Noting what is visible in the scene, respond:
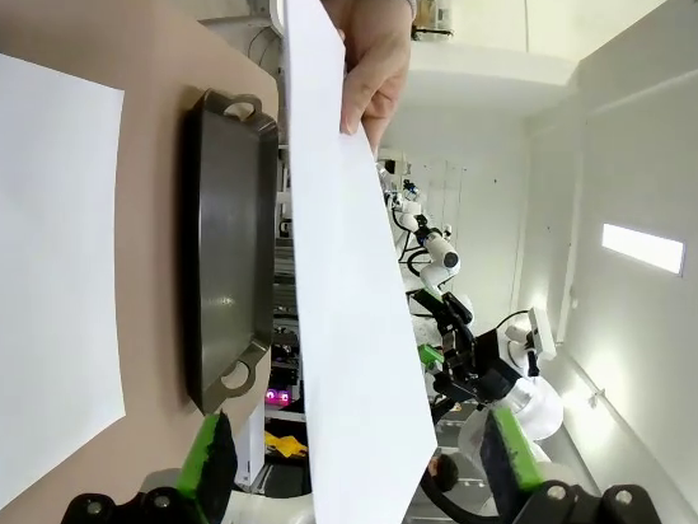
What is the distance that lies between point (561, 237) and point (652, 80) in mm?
1812

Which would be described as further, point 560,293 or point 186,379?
point 560,293

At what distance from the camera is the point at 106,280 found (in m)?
0.355

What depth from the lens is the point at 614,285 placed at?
9.272 feet

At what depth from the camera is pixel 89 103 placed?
0.306 m

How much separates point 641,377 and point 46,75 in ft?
9.883

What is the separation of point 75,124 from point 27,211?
3.19 inches

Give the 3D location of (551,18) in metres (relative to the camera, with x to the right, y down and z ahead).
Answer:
(1.953, -2.375, 3.725)

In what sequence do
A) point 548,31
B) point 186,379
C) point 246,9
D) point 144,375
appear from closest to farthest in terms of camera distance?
point 144,375
point 186,379
point 246,9
point 548,31

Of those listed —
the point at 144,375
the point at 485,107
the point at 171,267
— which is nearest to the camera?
the point at 144,375

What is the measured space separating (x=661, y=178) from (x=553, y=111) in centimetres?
207.3

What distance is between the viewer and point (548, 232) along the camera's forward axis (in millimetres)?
4163

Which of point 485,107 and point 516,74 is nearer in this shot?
point 516,74

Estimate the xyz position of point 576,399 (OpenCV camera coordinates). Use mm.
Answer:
(1790, 1071, 3190)

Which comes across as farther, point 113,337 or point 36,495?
point 113,337

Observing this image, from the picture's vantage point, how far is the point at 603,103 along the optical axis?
118.94 inches

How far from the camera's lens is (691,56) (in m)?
1.834

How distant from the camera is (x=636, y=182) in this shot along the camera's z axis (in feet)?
8.469

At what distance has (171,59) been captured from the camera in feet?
1.370

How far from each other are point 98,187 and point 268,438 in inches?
92.75

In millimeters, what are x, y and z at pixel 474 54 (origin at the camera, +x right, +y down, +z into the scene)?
(1203, -1999, 3992)

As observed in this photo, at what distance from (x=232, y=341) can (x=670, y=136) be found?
2669 mm

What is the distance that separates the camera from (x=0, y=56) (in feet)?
0.669
